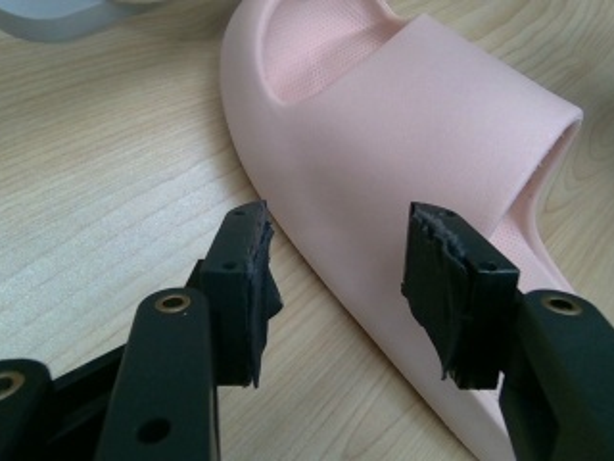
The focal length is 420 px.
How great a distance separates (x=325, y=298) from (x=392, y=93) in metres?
0.09

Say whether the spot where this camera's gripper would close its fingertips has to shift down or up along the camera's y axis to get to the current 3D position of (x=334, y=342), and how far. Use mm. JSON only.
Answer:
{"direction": "down", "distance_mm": 38}

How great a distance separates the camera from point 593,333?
0.07m

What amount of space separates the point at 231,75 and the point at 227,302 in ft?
0.38

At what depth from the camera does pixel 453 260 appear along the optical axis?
0.08 metres

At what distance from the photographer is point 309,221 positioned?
0.16 m

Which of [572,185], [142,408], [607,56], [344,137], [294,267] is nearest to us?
[142,408]

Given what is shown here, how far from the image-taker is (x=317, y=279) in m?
0.18

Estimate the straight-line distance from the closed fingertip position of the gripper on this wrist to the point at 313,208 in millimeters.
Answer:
45

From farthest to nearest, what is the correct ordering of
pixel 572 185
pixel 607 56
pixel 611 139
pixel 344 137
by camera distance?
pixel 607 56, pixel 611 139, pixel 572 185, pixel 344 137

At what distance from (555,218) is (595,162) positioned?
7.4 centimetres

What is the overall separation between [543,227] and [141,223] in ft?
0.73

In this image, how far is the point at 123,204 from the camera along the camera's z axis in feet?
0.51

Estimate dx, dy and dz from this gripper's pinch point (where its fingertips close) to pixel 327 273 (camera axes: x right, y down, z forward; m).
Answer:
(0.001, 0.010, 0.052)

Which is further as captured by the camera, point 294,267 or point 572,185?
point 572,185

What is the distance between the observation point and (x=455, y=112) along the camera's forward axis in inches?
5.48

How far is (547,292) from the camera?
7.5cm

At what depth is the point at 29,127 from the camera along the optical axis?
0.490ft

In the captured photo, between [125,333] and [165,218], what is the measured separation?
0.04m

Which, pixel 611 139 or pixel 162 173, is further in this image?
pixel 611 139

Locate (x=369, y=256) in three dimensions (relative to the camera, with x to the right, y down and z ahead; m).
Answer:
(0.022, 0.009, 0.150)

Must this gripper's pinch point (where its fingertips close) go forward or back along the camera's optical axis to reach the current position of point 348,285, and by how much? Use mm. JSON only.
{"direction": "forward", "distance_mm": 48}

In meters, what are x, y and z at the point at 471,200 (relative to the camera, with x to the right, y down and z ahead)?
(0.050, -0.009, 0.129)

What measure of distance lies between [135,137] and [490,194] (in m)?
0.13

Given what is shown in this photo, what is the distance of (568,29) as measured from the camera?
0.34 metres

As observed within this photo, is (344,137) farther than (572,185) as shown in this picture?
No

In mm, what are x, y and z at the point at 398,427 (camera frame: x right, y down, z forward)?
(37, 80, 170)
